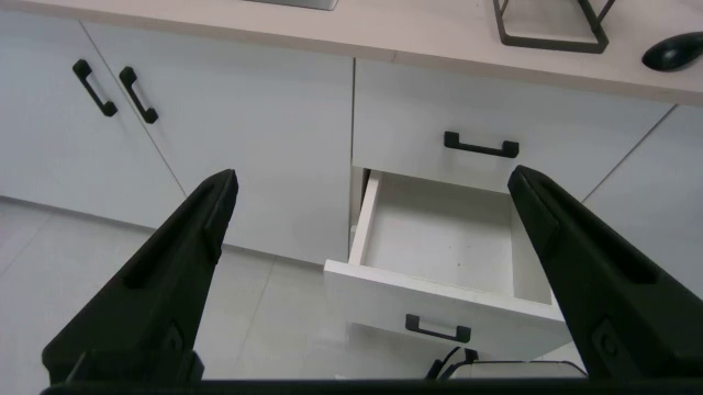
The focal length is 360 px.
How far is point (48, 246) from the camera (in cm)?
109.0
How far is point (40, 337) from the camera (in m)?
0.937
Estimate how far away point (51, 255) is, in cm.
107.4
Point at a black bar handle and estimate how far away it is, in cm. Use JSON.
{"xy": [509, 151], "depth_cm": 49.0}
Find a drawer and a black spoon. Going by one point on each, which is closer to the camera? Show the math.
Drawer: at (577, 130), depth: about 45.6 cm
Black spoon: at (677, 51), depth: about 37.9 cm
Depths: 37.9 < 45.6
Closer: black spoon
